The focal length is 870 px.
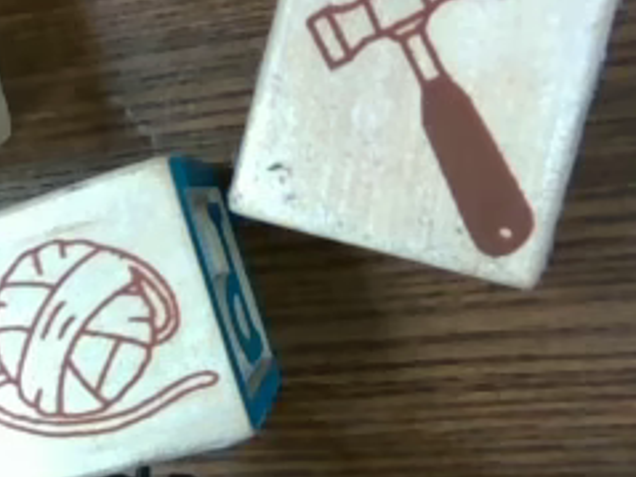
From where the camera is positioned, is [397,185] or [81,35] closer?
[397,185]

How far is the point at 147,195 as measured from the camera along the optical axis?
85 mm

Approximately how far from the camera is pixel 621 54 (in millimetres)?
111

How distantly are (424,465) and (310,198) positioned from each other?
47 mm

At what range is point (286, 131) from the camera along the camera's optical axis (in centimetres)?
8.3

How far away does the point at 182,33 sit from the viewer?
11.3 cm

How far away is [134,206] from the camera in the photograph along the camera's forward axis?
0.085 metres

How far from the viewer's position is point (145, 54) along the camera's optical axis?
11.3 cm

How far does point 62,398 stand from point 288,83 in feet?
0.127

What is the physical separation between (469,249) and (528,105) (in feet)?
0.046

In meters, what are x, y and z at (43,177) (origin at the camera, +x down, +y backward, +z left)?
(-0.008, -0.115, 0.038)

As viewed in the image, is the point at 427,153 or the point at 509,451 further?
the point at 509,451

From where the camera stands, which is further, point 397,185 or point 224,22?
point 224,22

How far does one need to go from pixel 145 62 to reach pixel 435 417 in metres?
0.059

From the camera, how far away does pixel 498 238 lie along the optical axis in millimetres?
83

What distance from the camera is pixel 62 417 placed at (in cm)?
8.6

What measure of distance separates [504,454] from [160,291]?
5.2cm

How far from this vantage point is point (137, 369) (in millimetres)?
85

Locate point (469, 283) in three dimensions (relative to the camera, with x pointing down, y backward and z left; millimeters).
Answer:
(5, -113, -18)

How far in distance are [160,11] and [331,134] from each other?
4.2 cm

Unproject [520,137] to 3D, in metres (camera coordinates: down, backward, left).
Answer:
(-0.009, -0.082, -0.018)
